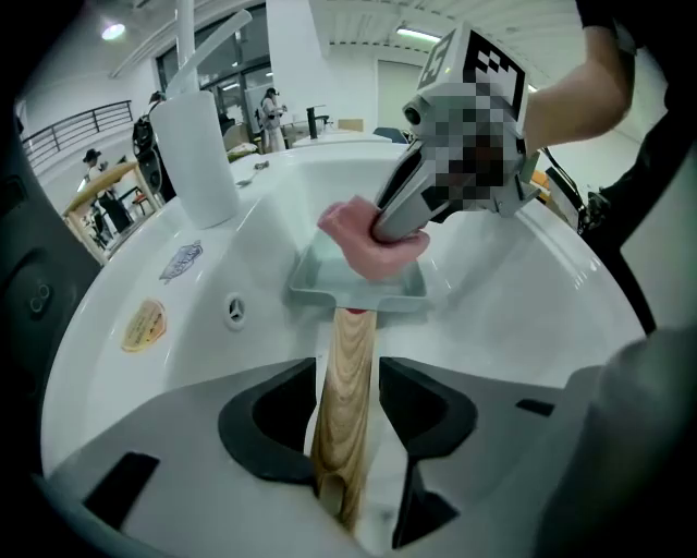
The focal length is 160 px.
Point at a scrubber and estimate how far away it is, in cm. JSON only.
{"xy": [365, 233], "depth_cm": 14.2}
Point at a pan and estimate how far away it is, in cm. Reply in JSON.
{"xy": [316, 284], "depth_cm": 23.7}
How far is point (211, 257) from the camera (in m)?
0.100
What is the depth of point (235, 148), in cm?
108.4
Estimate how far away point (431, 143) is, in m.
0.102
